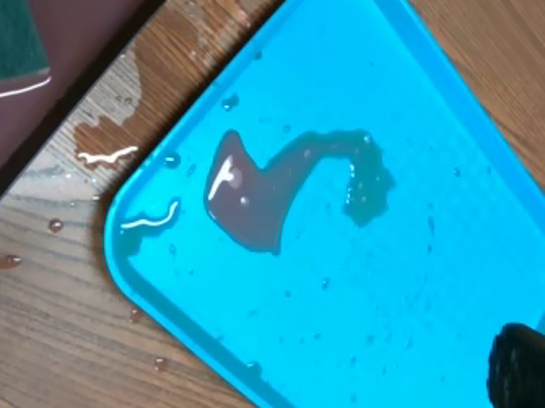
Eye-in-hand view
- the tray seen at (342, 317) horizontal side vs hand: right
